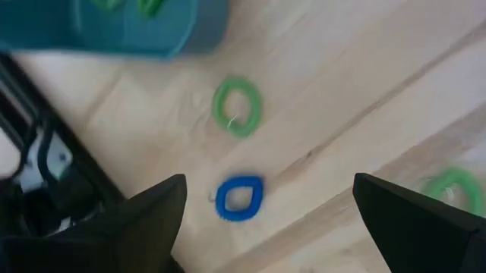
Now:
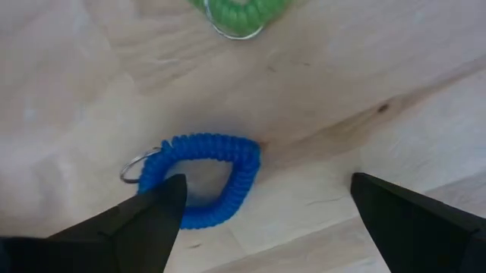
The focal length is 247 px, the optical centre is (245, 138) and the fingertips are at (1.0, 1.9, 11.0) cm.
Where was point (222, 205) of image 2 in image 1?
[251, 207]
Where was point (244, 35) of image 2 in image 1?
[246, 136]
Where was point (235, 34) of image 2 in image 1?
[243, 136]
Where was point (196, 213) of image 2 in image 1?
[240, 213]
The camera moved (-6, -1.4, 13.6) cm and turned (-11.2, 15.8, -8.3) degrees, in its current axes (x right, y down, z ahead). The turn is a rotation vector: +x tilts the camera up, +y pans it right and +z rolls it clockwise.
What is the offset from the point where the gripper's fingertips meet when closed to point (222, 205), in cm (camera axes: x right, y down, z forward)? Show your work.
Same point in image 1: (251, 207)
Lens distortion: small
With the camera's turn undone = (251, 207) rotated by (11.2, -15.8, 8.3) degrees = (176, 154)
Parallax in y = 154 - 205 = -51 px
Pixels from centre = 154 - 138 = 16 px
Depth = (focal length * move down - pixels from centre * move ahead) / parallax = (247 * (-1.4) - 16 * 13.6) / (-51) = (-345.8 - 217.6) / (-51) = -563.4 / (-51) = 11.0 cm
Right of the camera = (x - centre x) * depth / focal length = (222 - 245) * 11.0 / 247 = -1.0 cm
Down from the camera = (y - centre y) * depth / focal length = (205 - 138) * 11.0 / 247 = 3.0 cm
From the fingertips = (right, down, depth) - fingertips = (-1.0, 3.0, 11.0) - (1.0, 1.9, 11.0) = (-2.0, 1.1, 0.0) cm
Would closing now pinch that exact spot? maybe
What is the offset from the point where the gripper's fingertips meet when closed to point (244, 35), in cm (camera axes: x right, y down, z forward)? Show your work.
Same point in image 1: (246, 136)
Lens distortion: small
With the camera's turn undone = (246, 136) rotated by (11.2, -15.8, 8.3) degrees = (179, 81)
Parallax in x = 179 - 244 = -65 px
Pixels from centre = 179 - 245 = -66 px
Depth = (focal length * move right - pixels from centre * move ahead) / parallax = (247 * (-6) - (-66) * 13.6) / (-65) = (-1482 - (-897.6)) / (-65) = -584.4 / (-65) = 9.0 cm
Right of the camera = (x - centre x) * depth / focal length = (244 - 245) * 9.0 / 247 = 0.0 cm
Down from the camera = (y - centre y) * depth / focal length = (35 - 138) * 9.0 / 247 = -3.8 cm
From the fingertips = (right, down, depth) - fingertips = (0.0, -3.8, 9.0) - (1.0, 1.9, 11.0) = (-1.0, -5.7, -2.0) cm
Would closing now pinch that exact spot? no
